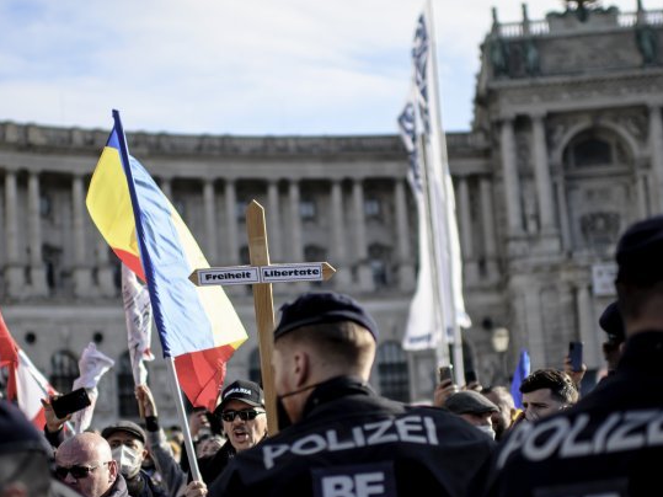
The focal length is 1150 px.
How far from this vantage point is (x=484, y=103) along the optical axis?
197 feet

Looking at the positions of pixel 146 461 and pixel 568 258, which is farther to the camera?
pixel 568 258

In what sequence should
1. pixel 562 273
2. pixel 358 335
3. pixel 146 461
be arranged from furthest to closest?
pixel 562 273, pixel 146 461, pixel 358 335

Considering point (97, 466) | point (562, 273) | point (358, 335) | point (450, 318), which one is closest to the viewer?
point (358, 335)

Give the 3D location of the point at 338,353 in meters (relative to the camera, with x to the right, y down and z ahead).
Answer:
(0.03, 0.42, 4.55)

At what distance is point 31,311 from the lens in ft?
174

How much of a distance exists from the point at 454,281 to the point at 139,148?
112ft

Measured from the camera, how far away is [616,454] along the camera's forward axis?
306 cm

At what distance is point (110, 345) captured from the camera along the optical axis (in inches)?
2118

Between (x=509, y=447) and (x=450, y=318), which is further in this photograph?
(x=450, y=318)

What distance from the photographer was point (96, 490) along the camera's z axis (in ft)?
24.6

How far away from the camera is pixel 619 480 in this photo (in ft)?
9.94

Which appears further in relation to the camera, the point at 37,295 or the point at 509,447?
the point at 37,295

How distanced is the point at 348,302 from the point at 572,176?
54239mm

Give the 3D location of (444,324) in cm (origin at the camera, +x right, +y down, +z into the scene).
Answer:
(229, 153, 2322)

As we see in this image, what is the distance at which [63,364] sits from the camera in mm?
52868

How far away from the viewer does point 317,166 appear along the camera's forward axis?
5924cm

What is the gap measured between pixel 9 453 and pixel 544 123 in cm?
5502

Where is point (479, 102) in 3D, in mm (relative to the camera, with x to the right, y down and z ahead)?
(7828, -7726, 61127)

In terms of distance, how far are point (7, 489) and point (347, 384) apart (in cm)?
158

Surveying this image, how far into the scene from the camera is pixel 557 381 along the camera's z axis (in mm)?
8859

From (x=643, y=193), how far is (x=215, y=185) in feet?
69.9

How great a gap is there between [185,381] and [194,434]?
18.0ft
